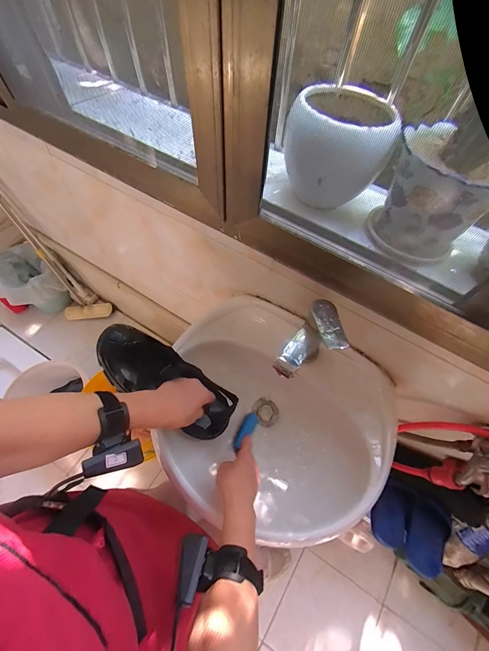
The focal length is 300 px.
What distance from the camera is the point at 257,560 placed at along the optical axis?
98.5 cm

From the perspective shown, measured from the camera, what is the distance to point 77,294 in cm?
141.7

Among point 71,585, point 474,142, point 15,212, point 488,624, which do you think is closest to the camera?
point 71,585

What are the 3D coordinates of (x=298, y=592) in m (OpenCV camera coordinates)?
(0.181, 0.896, 0.999)

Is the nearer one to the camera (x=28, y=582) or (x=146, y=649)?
(x=28, y=582)

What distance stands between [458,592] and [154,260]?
4.357ft

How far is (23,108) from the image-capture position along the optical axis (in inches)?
23.91

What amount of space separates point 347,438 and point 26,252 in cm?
142.7

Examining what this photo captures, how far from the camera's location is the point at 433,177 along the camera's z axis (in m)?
0.391

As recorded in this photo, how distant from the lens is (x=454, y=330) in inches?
16.70

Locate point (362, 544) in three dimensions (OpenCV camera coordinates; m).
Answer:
(0.370, 0.686, 0.932)

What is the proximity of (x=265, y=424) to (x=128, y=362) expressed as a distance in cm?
31.7

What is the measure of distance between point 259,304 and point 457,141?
40.7 centimetres

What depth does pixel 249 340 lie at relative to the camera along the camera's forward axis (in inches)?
24.13

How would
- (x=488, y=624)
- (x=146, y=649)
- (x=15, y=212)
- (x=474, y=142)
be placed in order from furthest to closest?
(x=15, y=212) → (x=488, y=624) → (x=474, y=142) → (x=146, y=649)

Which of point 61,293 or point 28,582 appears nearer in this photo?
point 28,582

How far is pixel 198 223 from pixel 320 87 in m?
0.300

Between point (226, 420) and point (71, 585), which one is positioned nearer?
point (71, 585)

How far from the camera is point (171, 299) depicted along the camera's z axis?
96.4cm

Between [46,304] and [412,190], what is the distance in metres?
1.468

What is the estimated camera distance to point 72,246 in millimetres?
1170

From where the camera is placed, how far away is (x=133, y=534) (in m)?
0.473

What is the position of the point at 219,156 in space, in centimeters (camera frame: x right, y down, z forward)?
(-3.7, -24.5, 43.1)
